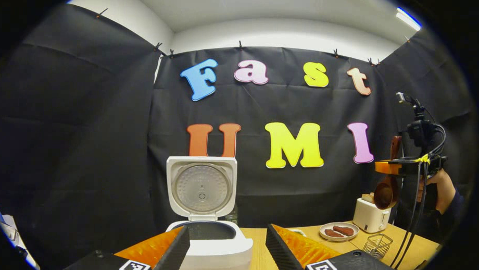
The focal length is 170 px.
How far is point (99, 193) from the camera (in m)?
0.586
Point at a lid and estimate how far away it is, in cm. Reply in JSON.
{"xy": [201, 176], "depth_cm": 51.9}
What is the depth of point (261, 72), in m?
0.993
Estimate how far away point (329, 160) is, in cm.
88.2
